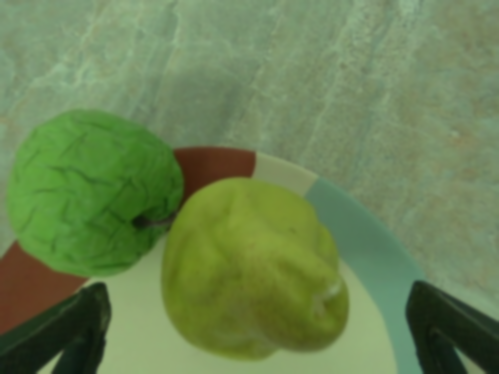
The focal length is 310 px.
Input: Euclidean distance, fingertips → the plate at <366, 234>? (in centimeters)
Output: 8.2 cm.
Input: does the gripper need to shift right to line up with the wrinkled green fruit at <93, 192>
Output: No.
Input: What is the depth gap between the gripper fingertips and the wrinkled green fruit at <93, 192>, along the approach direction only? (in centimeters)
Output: 2.3 cm.
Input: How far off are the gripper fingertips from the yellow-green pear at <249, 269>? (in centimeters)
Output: 2.3 cm.
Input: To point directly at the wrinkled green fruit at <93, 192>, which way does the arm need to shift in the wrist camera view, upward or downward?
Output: Up.
